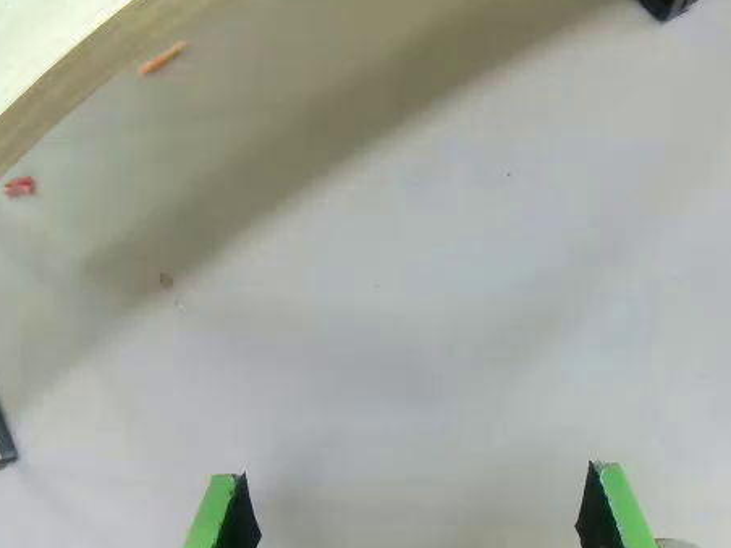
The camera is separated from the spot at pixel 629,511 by 105mm.
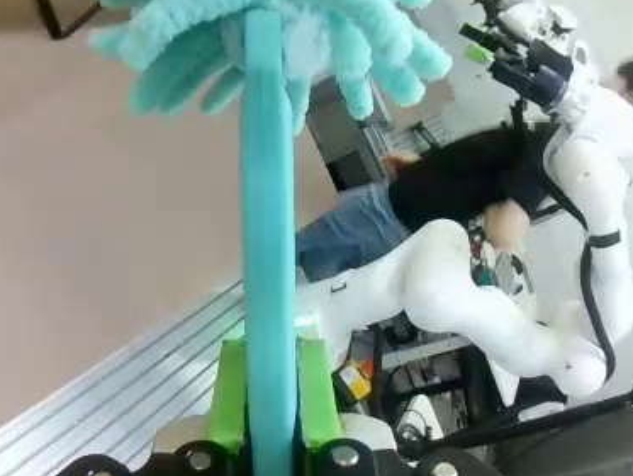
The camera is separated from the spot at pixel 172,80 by 131mm.
